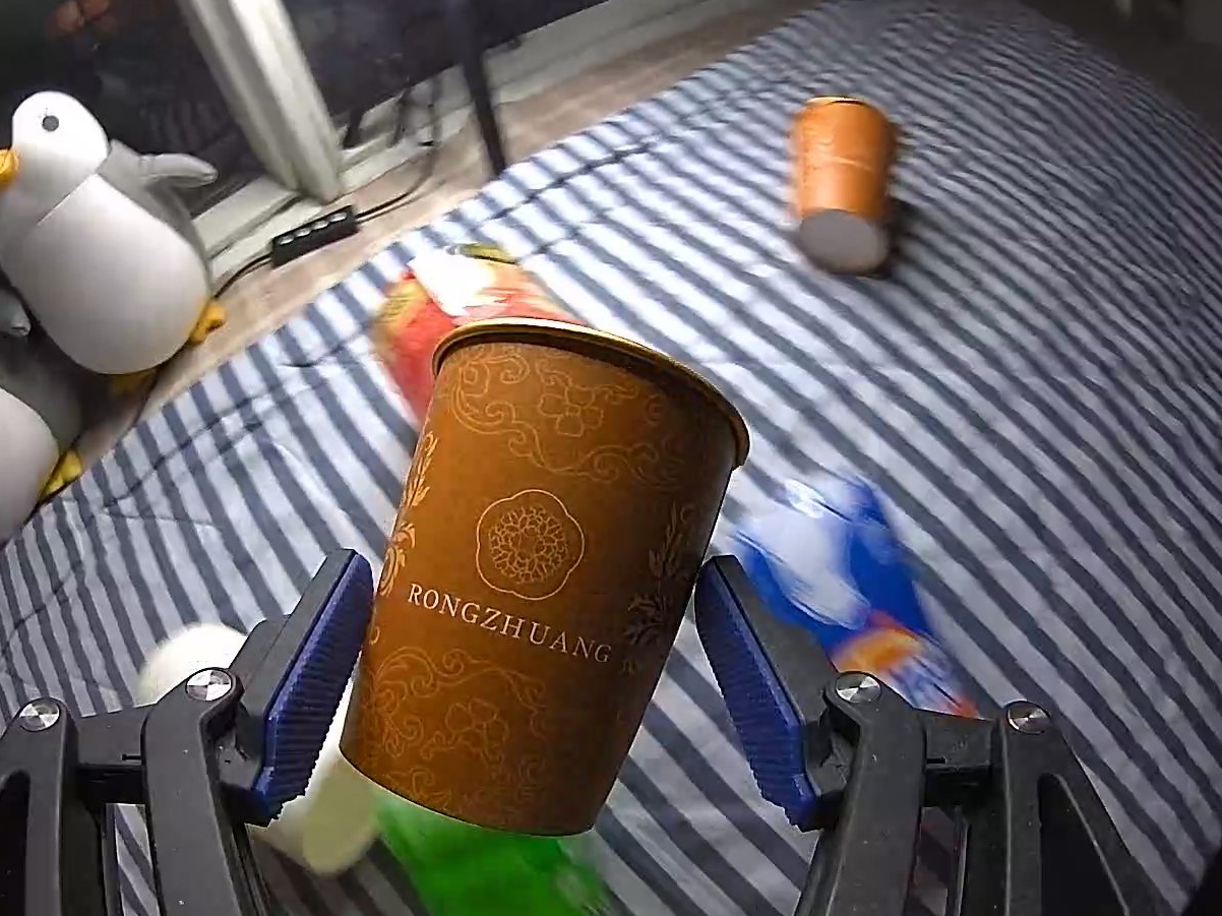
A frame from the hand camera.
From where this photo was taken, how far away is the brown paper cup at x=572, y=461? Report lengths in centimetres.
10.1

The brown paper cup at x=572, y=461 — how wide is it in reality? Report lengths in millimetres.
55

